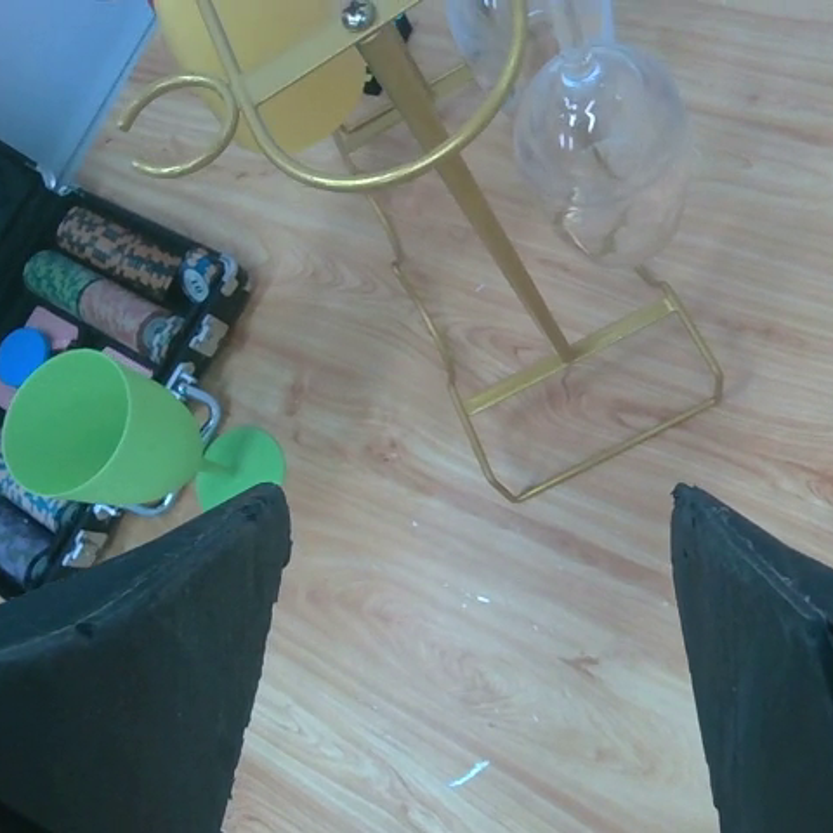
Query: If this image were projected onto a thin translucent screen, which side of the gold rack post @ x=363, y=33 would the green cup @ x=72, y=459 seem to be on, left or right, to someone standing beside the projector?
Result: left
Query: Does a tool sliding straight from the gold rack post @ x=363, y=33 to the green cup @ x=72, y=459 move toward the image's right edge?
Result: no
